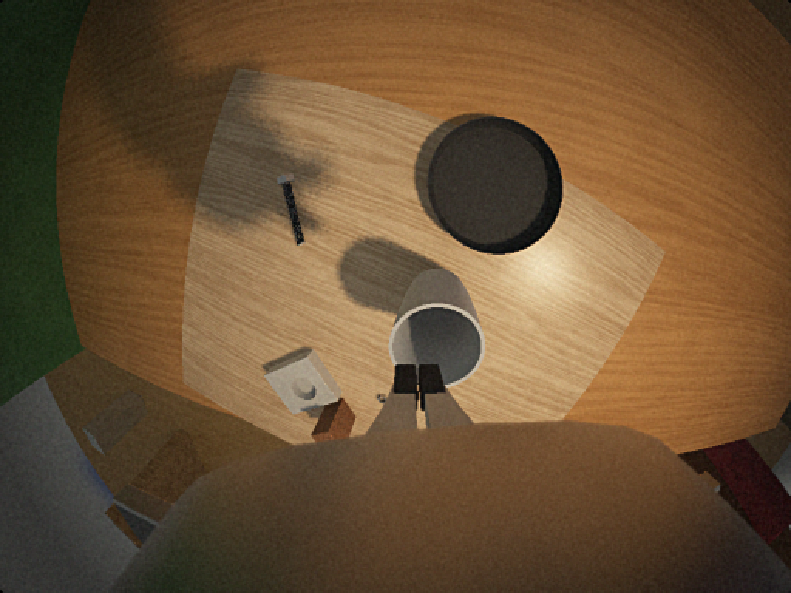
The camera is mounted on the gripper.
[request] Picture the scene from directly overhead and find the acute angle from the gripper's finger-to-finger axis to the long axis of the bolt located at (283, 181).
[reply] 78 deg
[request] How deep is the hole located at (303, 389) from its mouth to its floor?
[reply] 12 millimeters
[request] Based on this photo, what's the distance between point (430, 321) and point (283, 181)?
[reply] 186 millimeters
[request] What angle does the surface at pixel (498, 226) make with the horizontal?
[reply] 0 deg
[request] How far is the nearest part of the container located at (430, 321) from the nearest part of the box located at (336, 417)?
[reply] 131 millimeters
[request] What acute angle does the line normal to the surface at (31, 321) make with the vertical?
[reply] 90 deg
